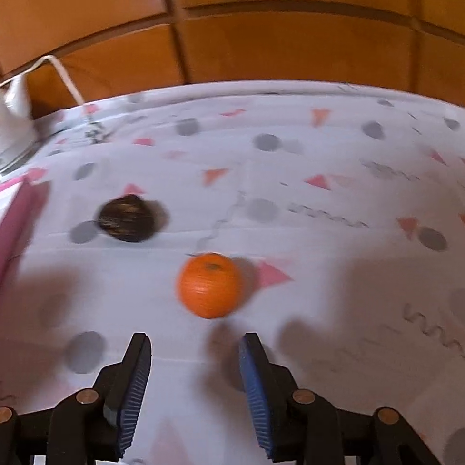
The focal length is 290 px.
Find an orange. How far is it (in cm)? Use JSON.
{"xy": [210, 285], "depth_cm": 16.1}
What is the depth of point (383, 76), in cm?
32.8
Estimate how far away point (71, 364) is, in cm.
17.0
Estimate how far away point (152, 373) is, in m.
0.16
